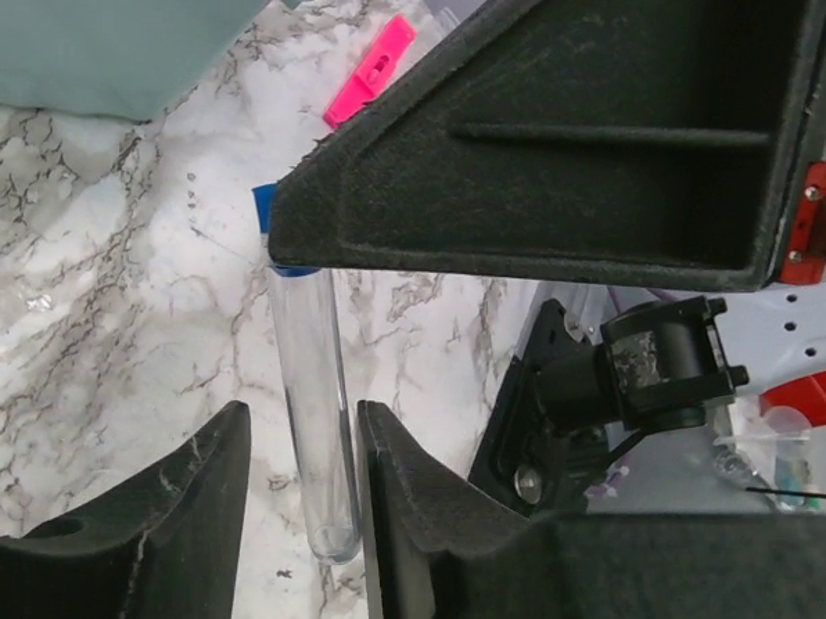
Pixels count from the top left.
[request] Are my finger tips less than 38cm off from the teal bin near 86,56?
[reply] Yes.
